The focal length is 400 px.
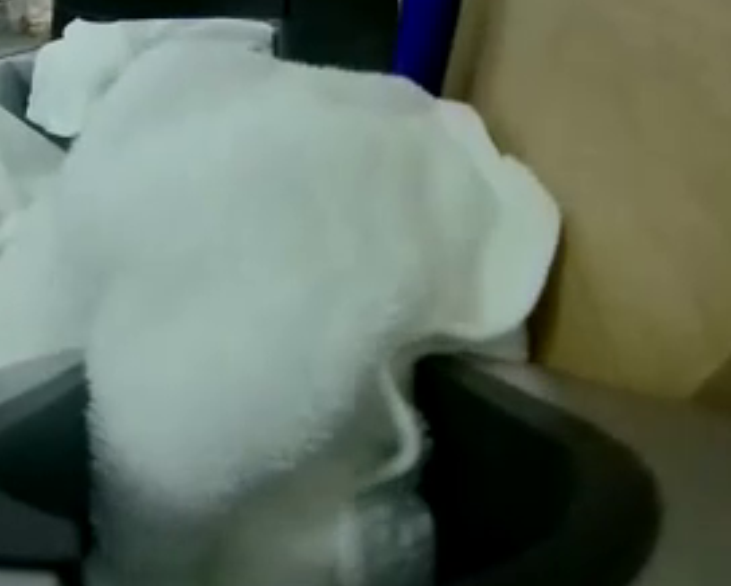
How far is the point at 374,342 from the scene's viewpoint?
9.3cm

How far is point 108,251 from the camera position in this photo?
0.09 m

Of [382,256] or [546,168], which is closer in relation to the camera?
[382,256]

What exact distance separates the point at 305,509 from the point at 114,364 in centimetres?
5.6

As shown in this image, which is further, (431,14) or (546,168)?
(431,14)

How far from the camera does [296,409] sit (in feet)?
0.29

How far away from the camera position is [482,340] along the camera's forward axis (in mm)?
110

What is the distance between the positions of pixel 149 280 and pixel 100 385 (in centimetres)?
2.7

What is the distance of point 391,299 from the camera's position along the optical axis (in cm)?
9.6

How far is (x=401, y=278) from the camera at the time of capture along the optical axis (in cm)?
9.9

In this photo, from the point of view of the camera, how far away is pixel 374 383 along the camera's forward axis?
0.10m

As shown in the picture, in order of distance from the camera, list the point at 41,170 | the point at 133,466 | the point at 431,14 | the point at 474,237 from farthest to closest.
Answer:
the point at 41,170
the point at 431,14
the point at 474,237
the point at 133,466

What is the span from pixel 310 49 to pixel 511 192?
3.72 inches

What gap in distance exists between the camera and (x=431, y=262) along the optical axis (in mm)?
105

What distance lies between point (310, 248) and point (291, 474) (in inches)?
1.99

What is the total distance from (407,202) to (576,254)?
0.05m

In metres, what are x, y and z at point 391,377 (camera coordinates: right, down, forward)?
(0.006, 0.020, 0.100)

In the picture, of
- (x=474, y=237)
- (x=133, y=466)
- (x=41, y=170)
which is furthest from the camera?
(x=41, y=170)

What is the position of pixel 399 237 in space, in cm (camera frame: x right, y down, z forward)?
(0.8, -1.3, 10.1)

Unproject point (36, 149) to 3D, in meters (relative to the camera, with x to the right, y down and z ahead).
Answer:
(-0.312, -0.118, 0.288)

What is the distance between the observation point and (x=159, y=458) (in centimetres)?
8.3

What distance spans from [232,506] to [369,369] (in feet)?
0.14

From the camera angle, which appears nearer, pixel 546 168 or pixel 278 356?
pixel 278 356
